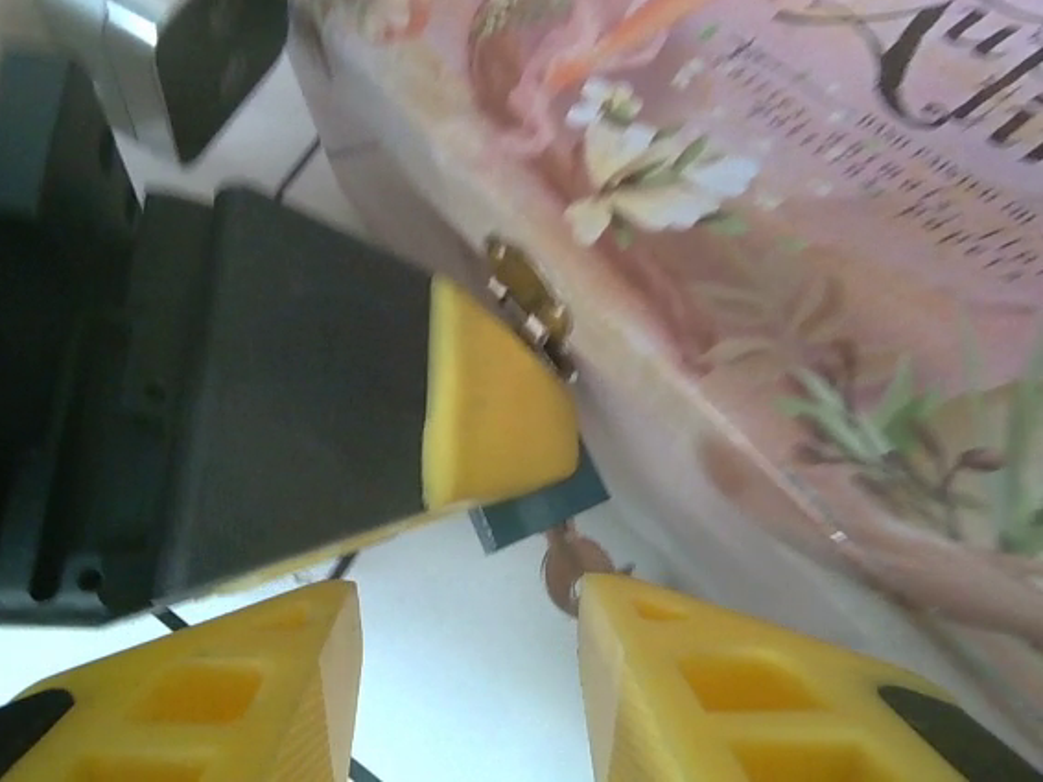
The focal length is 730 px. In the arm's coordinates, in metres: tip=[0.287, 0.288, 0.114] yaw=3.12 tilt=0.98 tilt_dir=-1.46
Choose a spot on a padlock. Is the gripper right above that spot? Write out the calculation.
Padlock: pixel (537, 502)
Going straight down, the gripper lands at: (547, 678)
Gap right in the picture ≈ 0.007 m
Gap up in the picture ≈ 0.022 m
Picture right, in the arm's axes = (cos(yaw), sin(yaw)) = (cos(3.12), sin(3.12)) = (-1.000, 0.022)
Picture up, in the arm's axes = (-sin(yaw), cos(yaw)) = (-0.022, -1.000)
Move = gap right × picture right + gap up × picture up = 0.007 × (-1.000, 0.022) + 0.022 × (-0.022, -1.000) = (-0.007, -0.022) m
New position = tip + move = (0.287, 0.288) + (-0.007, -0.022) = (0.280, 0.266) m
Length of the move = √((-0.007)² + (-0.022)²) = 0.023 m
Lined up (within 0.02 m)? 0.023 ≥ 0.02, so no
